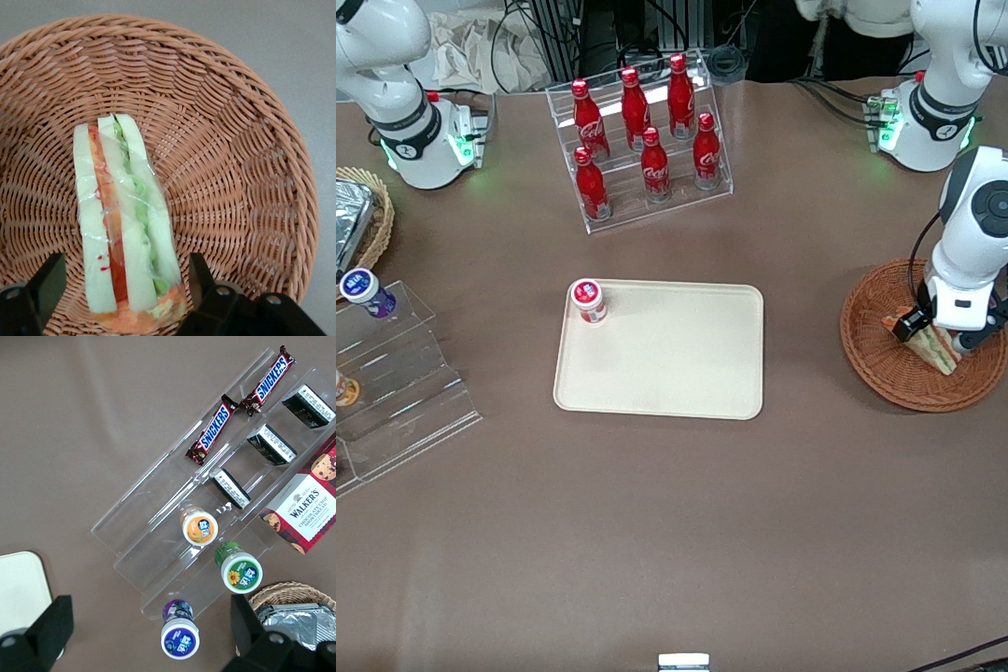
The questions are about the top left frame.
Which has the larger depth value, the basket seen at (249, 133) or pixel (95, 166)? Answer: The basket seen at (249, 133).
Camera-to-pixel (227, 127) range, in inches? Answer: 8.6 inches.
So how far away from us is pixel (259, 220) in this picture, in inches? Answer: 8.8 inches.
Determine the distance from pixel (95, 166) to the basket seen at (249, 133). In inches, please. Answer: 4.5 inches.
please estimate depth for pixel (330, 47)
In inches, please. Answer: 9.1 inches.
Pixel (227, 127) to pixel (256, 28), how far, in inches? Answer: 3.5 inches.
